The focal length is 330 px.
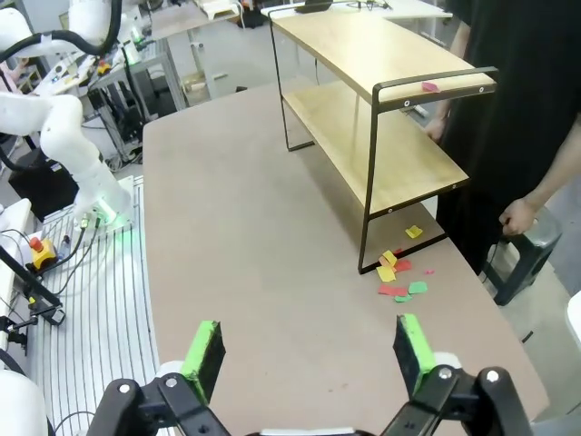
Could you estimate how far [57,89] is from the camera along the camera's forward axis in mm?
1763

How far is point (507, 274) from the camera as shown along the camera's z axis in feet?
4.194

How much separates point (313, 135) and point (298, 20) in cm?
23.6

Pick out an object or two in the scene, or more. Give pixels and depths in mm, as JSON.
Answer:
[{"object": "shelf", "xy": [381, 109], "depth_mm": 329}]

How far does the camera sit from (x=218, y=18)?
184.6 centimetres

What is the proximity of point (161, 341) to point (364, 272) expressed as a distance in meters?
0.393

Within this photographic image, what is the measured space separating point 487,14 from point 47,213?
2.761 meters

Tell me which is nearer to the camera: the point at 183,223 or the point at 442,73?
the point at 442,73

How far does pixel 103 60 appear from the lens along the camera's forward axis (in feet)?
6.616

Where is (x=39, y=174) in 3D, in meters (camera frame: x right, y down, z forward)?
(-1.760, -0.355, 1.816)

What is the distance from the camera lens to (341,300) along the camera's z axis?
55.6 cm

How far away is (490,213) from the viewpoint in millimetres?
764

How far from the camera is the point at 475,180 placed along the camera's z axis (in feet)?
2.356

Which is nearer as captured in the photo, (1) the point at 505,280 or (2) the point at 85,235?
(2) the point at 85,235

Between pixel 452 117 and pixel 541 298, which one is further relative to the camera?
pixel 541 298

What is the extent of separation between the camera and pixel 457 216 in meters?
0.895

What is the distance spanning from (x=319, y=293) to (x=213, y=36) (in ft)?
12.999

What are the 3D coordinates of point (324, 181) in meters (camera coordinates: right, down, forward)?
(0.081, -0.101, 0.745)
